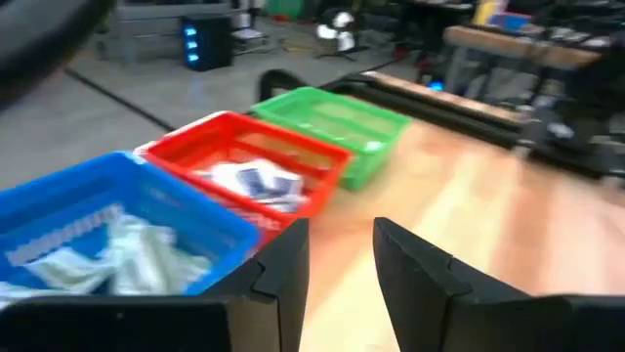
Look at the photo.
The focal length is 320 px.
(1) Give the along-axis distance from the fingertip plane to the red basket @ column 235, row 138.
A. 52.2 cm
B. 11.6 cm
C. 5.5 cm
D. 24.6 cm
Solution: D
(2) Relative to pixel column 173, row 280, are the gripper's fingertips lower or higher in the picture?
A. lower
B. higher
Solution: B
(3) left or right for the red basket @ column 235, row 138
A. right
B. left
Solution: B
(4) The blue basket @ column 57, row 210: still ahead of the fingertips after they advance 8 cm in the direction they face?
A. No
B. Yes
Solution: B
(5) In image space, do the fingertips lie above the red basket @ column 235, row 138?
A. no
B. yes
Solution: A
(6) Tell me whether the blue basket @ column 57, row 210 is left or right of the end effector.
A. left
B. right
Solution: A
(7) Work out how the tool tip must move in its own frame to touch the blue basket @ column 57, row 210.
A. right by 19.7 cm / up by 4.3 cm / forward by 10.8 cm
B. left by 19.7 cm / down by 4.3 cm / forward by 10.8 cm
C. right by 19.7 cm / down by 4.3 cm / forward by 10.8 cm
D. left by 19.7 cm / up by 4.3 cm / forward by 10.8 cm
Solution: B
